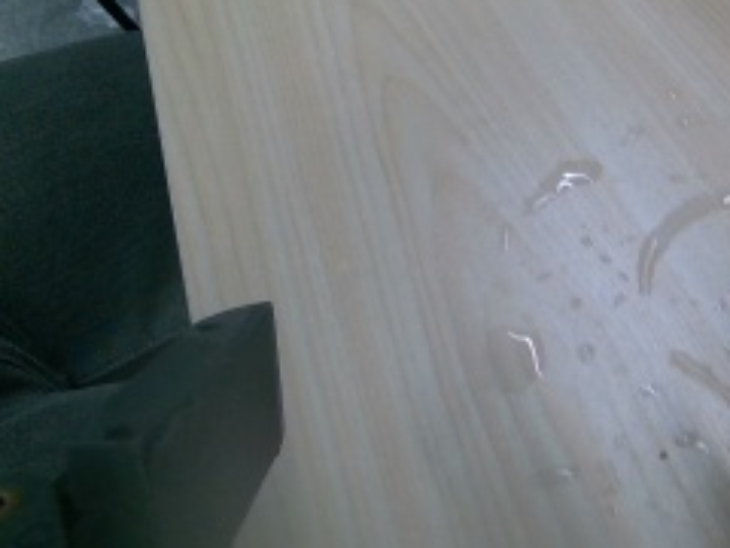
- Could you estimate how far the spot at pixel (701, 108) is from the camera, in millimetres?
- 161 millimetres
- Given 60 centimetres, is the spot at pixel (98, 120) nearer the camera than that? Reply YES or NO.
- YES
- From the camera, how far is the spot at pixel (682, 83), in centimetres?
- 16.6 centimetres
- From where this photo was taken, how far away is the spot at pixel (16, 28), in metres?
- 1.618 metres
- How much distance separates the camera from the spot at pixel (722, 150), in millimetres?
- 152 millimetres
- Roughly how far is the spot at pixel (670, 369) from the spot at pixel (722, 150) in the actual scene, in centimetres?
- 6.1 centimetres
